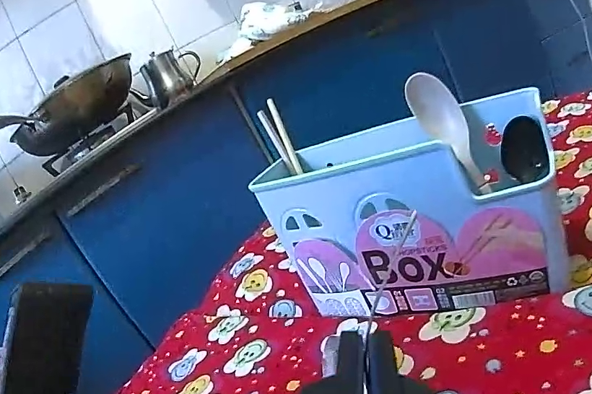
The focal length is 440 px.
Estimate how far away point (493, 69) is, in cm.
103.8
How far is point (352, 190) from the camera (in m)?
0.253
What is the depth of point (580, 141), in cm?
37.0
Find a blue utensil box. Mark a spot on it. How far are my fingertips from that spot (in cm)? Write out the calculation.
Where the fingertips would meet: at (364, 353), depth ≈ 12.9 cm
Blue utensil box: at (473, 249), depth ≈ 24.5 cm
Forward = object depth - fingertip depth = 24.5 - 12.9 = 11.6 cm
Right of the fingertips ≈ 6.3 cm
Down from the fingertips ≈ -2.6 cm
Straight-line distance = √(forward² + right² + down²) = √(11.6² + 6.3² + (-2.6)²) = 13.5 cm
